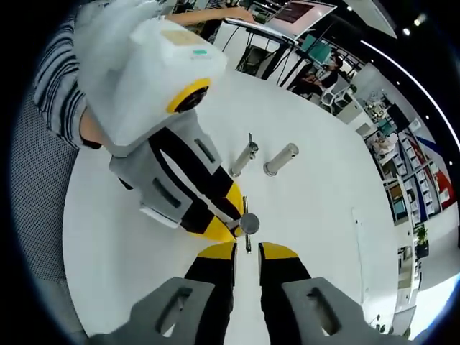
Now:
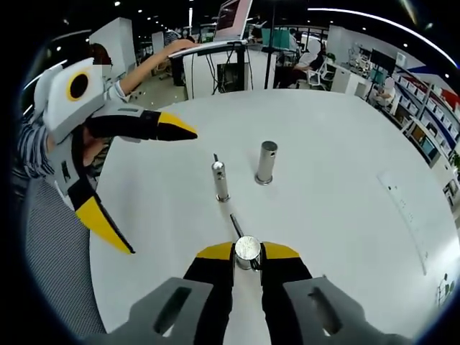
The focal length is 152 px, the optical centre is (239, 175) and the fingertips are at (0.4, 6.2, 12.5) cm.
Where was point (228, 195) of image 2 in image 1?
[240, 173]
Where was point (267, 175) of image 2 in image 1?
[275, 169]
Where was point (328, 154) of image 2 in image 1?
[323, 174]
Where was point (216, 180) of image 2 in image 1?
[245, 157]
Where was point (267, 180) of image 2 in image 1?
[272, 173]
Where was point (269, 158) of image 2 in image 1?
[287, 157]
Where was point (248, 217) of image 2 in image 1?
[251, 199]
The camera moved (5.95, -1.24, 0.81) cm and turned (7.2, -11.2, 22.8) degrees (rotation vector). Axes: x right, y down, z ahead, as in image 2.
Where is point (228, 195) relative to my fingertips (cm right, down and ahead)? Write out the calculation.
Same point in image 1: (240, 173)
Lens distortion: small
Without the rotation = (240, 173) rotated by (-7.2, 11.2, -22.8) degrees = (272, 186)
Shift in x = 272 − 228 = 44 px
Pixels from centre = 272 − 239 = 33 px
Depth = (focal length × move right − pixels from centre × move ahead) ÷ shift = (152 × 5.95 − 33 × 0.81) ÷ 44 = (904.4 − 26.73) ÷ 44 = 877.67 ÷ 44 = 19.9 cm
Right of the camera = (x − centre x) × depth ÷ focal length = (228 − 239) × 19.9 ÷ 152 = -1.4 cm
Down from the camera = (y − centre y) × depth ÷ focal length = (195 − 175) × 19.9 ÷ 152 = 2.6 cm
From the fingertips = (right, down, depth) − fingertips = (-1.4, 2.6, 19.9) − (0.4, 6.2, 12.5) = (-1.8, -3.6, 7.4) cm
Between the fingers? no
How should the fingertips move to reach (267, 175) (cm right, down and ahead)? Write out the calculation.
Same point in image 1: (275, 169)
Lens distortion: small
Without the rotation = (275, 169) rotated by (-7.2, 11.2, -22.8) degrees = (306, 167)
Shift in x = 306 − 267 = 39 px
Pixels from centre = 306 − 239 = 67 px
Depth = (focal length × move right − pixels from centre × move ahead) ÷ shift = (152 × 5.95 − 67 × 0.81) ÷ 39 = (904.4 − 54.27) ÷ 39 = 850.13 ÷ 39 = 21.8 cm
Right of the camera = (x − centre x) × depth ÷ focal length = (267 − 239) × 21.8 ÷ 152 = 4.0 cm
Down from the camera = (y − centre y) × depth ÷ focal length = (175 − 175) × 21.8 ÷ 152 = 0.0 cm
From the fingertips = (right, down, depth) − fingertips = (4.0, 0.0, 21.8) − (0.4, 6.2, 12.5) = (3.6, -6.2, 9.3) cm
Between the fingers? no
